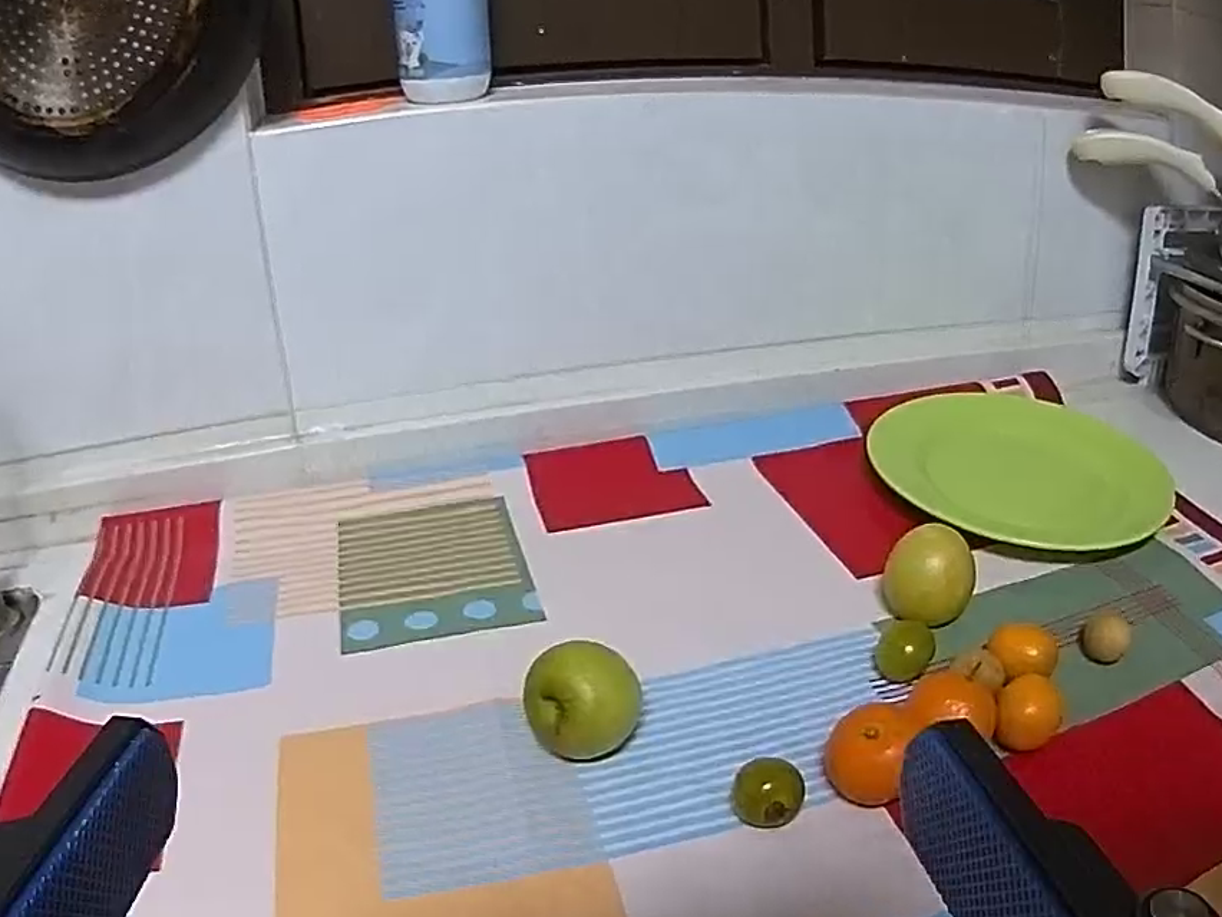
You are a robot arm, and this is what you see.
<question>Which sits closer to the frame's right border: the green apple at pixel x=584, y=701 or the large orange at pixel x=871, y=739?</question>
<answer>the large orange</answer>
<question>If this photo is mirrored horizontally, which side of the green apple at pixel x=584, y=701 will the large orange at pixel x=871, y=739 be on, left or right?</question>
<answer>left</answer>
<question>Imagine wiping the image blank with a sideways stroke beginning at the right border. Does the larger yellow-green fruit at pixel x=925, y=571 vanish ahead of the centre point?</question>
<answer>yes</answer>
